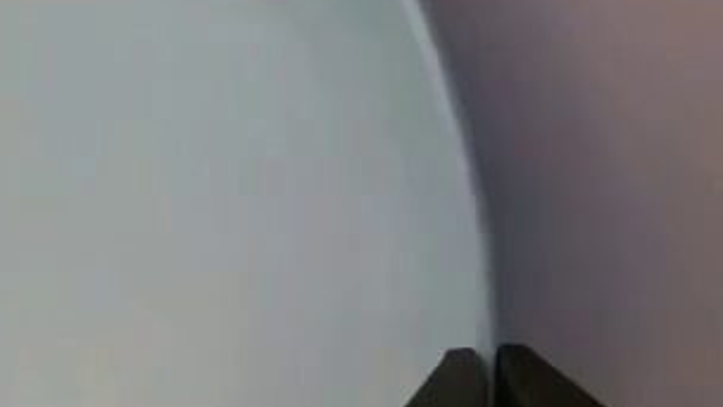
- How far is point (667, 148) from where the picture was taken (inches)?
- The depth is 5.1 inches.
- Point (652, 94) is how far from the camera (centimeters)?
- Estimated at 13.1 centimeters.
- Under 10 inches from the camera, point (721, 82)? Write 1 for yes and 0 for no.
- 1
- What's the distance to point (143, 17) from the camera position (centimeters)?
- Looks like 17.2 centimeters.
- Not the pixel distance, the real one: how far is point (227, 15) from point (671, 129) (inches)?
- That's roughly 3.6 inches.
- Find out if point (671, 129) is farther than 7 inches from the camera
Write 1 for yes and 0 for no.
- 0
